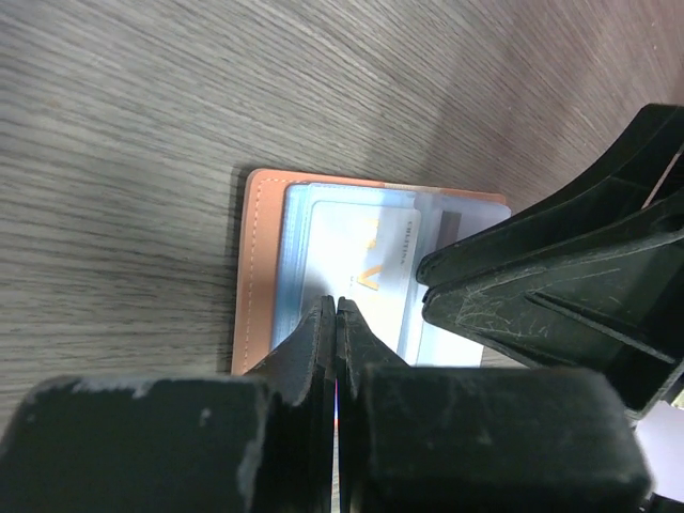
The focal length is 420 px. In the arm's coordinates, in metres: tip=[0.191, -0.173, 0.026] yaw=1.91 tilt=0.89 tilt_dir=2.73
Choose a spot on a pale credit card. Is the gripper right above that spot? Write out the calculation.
Pale credit card: pixel (361, 245)
Spot straight below the gripper: (308, 298)
Error right in the picture ~ 0.021 m
Error up in the picture ~ 0.019 m
Picture right, in the arm's axes = (cos(yaw), sin(yaw)) = (cos(1.91), sin(1.91)) = (-0.333, 0.943)
Picture up, in the arm's axes = (-sin(yaw), cos(yaw)) = (-0.943, -0.333)
Move = error right * picture right + error up * picture up = 0.021 * (-0.333, 0.943) + 0.019 * (-0.943, -0.333) = (-0.025, 0.013) m
New position = tip + move = (0.191, -0.173) + (-0.025, 0.013) = (0.166, -0.160) m
Length of the move = sqrt((-0.025)**2 + 0.013**2) = 0.028 m
Lined up (within 0.02 m)? 0.028 >= 0.02, so no
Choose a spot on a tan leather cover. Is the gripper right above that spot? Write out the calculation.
Tan leather cover: pixel (267, 184)
Spot straight below the gripper: (308, 298)
Error right in the picture ~ -0.018 m
Error up in the picture ~ 0.045 m
Picture right, in the arm's axes = (cos(yaw), sin(yaw)) = (cos(1.91), sin(1.91)) = (-0.333, 0.943)
Picture up, in the arm's axes = (-sin(yaw), cos(yaw)) = (-0.943, -0.333)
Move = error right * picture right + error up * picture up = -0.018 * (-0.333, 0.943) + 0.045 * (-0.943, -0.333) = (-0.036, -0.032) m
New position = tip + move = (0.191, -0.173) + (-0.036, -0.032) = (0.155, -0.205) m
Length of the move = sqrt((-0.036)**2 + (-0.032)**2) = 0.048 m
Lined up (within 0.02 m)? 0.048 >= 0.02, so no
